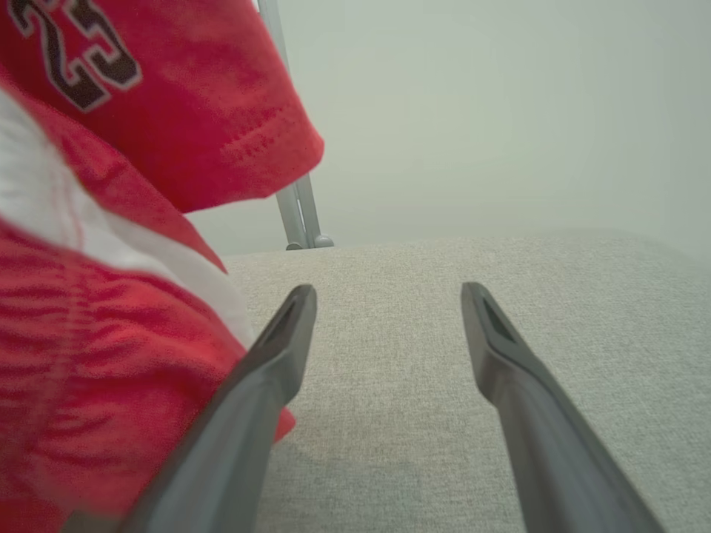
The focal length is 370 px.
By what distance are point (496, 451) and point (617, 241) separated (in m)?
0.303

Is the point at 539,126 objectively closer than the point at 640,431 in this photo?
No

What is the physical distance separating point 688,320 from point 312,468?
29.4 centimetres

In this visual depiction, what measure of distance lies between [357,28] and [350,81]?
0.076 metres

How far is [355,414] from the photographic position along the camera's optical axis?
22.2cm

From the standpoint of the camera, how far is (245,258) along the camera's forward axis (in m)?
0.427

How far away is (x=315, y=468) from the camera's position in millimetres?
198

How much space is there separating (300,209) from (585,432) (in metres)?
0.663

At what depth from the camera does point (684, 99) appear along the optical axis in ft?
1.884

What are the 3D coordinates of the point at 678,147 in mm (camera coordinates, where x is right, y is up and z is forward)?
(583, 215, 610)

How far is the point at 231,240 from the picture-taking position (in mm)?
731

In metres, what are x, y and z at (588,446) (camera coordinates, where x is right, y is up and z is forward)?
(0.039, -0.030, 0.059)

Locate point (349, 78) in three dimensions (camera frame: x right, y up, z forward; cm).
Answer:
(-0.9, 31.0, 59.5)

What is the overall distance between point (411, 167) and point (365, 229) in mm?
145

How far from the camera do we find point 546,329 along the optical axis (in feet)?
0.879

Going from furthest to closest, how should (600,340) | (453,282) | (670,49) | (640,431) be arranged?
(670,49), (453,282), (600,340), (640,431)

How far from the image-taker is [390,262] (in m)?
0.381

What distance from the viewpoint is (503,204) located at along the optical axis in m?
0.674

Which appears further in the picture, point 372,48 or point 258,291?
point 372,48

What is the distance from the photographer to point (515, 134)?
2.024 feet

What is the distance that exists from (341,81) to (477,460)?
0.583 m

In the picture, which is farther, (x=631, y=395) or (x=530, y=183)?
(x=530, y=183)

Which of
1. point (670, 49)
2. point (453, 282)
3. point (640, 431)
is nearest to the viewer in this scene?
point (640, 431)
